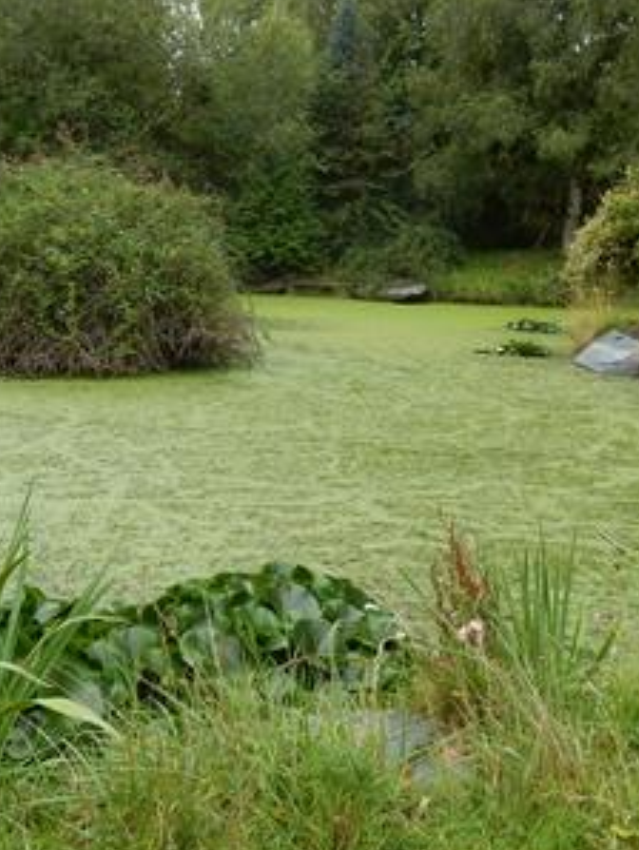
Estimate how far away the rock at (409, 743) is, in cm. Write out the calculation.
Edges: (368, 709), (457, 781)
True size ≈ 22.1 cm
Apparent size = √((457 - 368)² + (781 - 709)²) = 114 px
Focal length ≈ 1240 px
Distance from the camera = focal length × true size / apparent size = 1240 × 22.1 / 114 = 240.4 cm
